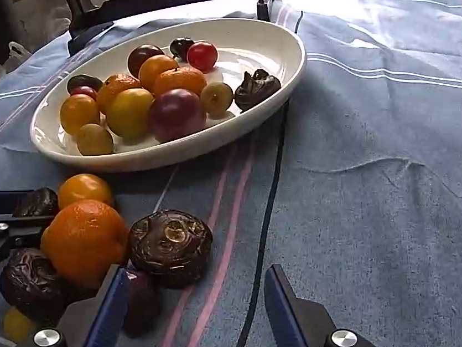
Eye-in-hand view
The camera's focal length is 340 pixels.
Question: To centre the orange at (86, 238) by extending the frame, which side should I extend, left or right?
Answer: Left

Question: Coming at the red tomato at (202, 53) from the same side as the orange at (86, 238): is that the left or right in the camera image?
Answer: Left

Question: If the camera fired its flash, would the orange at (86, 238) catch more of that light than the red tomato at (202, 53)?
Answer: Yes

